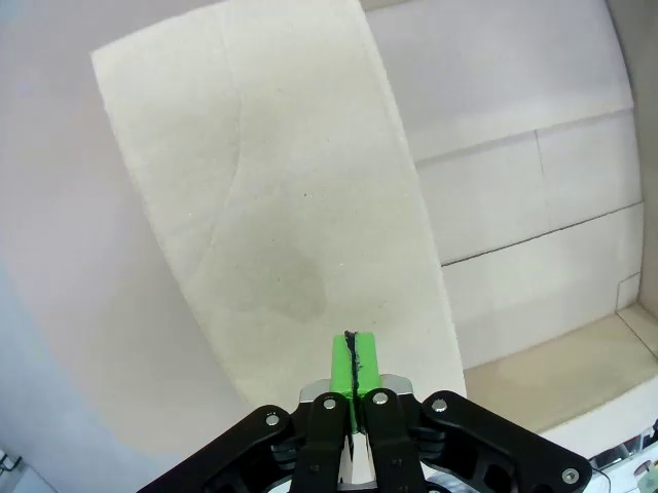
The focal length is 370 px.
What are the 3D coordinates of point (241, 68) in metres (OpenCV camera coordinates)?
(-0.037, -0.079, 0.144)

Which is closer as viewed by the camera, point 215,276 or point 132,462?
point 215,276

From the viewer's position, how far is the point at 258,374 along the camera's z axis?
0.604 ft

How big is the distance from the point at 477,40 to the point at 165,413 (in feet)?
1.69

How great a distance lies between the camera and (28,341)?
15.07 inches

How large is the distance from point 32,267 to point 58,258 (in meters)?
0.05

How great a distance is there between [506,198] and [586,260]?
0.389ft

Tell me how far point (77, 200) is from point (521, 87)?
0.42 m

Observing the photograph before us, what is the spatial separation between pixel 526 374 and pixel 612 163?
22.0 cm

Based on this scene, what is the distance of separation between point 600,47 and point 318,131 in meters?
0.29

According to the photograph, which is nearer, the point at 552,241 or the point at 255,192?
the point at 255,192

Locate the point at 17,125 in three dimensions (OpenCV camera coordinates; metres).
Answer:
(-0.328, -0.133, 0.278)

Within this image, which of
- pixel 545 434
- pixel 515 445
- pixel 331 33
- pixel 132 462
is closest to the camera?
pixel 515 445

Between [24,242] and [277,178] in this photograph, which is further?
[24,242]

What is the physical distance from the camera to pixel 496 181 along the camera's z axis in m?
0.28

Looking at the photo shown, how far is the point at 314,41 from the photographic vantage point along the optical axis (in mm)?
155

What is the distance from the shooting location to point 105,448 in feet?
1.49

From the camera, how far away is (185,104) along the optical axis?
13.8 cm

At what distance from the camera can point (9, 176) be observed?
0.978 feet

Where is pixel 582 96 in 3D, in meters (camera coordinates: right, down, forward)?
(0.222, -0.135, 0.250)

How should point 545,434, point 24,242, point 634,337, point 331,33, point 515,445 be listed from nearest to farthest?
1. point 515,445
2. point 331,33
3. point 545,434
4. point 634,337
5. point 24,242

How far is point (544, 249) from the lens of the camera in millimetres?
304

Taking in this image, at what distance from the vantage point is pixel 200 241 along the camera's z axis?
0.16 metres
